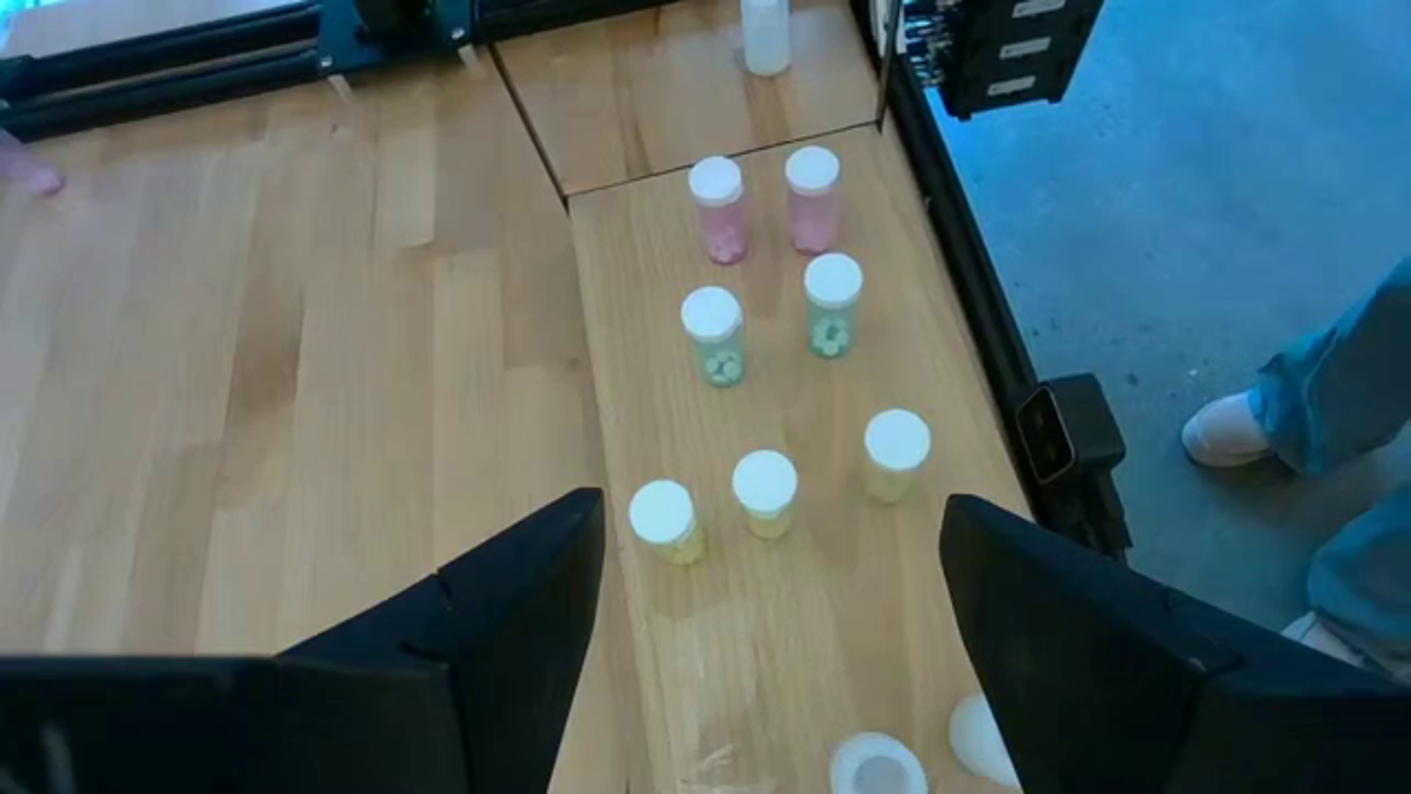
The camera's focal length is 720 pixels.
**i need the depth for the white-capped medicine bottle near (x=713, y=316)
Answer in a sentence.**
The white-capped medicine bottle near (x=713, y=316) lies at roughly 33 cm from the camera.

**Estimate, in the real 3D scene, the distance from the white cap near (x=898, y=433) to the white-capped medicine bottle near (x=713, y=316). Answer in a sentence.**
The distance separating the white cap near (x=898, y=433) and the white-capped medicine bottle near (x=713, y=316) is roughly 10 cm.

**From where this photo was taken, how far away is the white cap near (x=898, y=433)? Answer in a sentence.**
In this image, the depth of the white cap near (x=898, y=433) is roughly 30 cm.

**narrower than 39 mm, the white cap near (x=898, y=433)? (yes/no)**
Yes

